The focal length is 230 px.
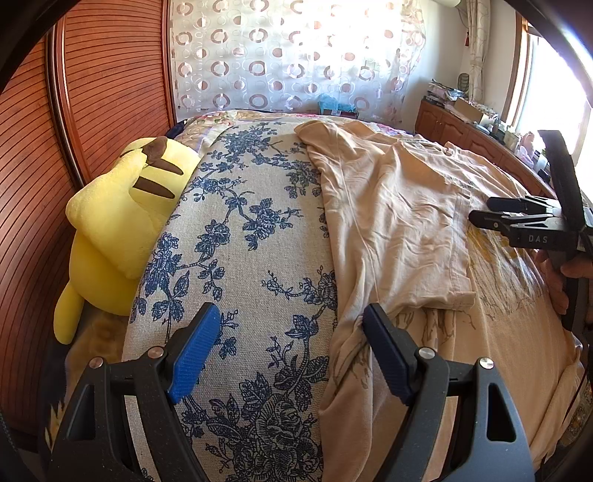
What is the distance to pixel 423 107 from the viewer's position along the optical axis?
1627mm

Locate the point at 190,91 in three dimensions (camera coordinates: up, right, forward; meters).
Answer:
(1.360, -0.862, 1.486)

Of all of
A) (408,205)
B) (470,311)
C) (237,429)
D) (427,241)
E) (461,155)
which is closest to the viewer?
(237,429)

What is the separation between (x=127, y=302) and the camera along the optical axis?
272 mm

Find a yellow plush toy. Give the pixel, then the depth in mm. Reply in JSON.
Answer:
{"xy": [118, 230], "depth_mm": 246}

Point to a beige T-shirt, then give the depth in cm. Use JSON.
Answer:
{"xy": [393, 222], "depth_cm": 16.4}

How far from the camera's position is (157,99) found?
2.407 ft

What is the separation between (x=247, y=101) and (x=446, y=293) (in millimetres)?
2045

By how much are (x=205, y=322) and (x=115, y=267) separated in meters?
0.245

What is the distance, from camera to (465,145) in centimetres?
124.3

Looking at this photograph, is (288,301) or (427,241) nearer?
(288,301)

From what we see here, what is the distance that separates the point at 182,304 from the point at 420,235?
0.562ft

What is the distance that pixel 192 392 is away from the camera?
89 millimetres

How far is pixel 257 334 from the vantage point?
112mm

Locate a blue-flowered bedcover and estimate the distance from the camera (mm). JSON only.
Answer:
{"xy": [245, 237], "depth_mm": 156}

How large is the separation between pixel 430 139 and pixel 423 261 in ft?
7.132

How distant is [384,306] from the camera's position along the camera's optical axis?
0.116m

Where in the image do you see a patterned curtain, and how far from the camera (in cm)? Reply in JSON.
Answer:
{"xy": [296, 56], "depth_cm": 136.6}

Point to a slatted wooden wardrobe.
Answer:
(92, 92)

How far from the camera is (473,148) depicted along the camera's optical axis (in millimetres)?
1166

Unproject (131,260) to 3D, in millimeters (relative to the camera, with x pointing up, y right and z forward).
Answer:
(-14, -211, 251)

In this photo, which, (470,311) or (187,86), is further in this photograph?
(187,86)
